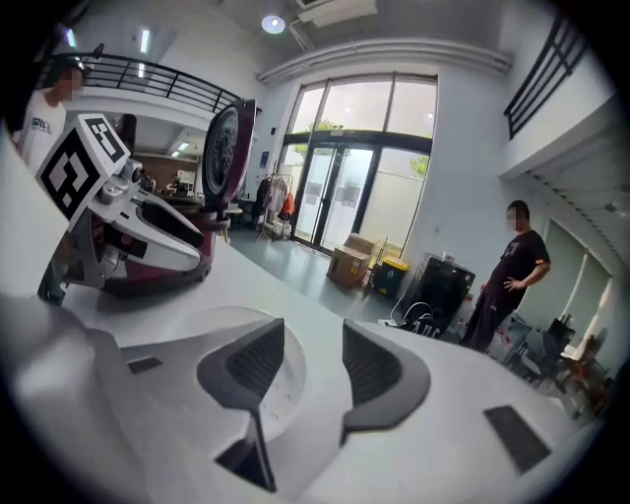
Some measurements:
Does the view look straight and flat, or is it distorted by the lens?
It's strongly distorted by a fisheye lens, with curved lines and dark corners.

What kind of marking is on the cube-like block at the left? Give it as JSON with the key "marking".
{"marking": "black and white square fiducial marker"}

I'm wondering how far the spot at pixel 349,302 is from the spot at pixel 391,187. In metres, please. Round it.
2.1 metres

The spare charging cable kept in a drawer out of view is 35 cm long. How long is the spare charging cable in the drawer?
35 cm

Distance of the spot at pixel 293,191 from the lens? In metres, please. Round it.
3.5 metres

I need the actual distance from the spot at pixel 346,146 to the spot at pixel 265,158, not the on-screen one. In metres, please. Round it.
2.2 metres

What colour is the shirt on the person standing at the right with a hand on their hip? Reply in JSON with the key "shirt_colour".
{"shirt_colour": "black"}

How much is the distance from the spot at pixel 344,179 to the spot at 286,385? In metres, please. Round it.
3.2 metres

